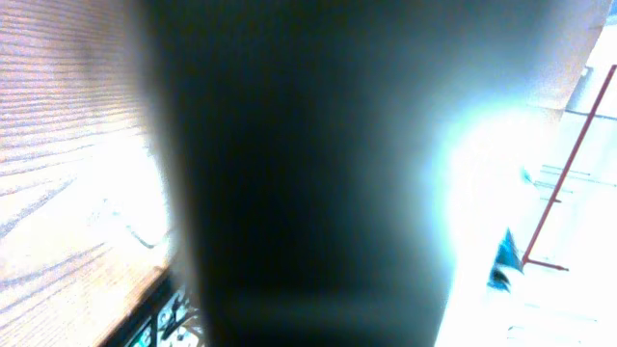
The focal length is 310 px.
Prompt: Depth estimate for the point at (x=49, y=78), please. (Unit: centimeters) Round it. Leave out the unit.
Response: 21

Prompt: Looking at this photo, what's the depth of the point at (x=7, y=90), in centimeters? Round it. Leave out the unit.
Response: 19

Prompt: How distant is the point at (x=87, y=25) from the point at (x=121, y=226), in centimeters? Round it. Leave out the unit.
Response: 19

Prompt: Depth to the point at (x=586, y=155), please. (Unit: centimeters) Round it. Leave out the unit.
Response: 301

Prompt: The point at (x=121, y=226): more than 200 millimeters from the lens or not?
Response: Yes

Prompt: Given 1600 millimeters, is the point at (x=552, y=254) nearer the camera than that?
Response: No

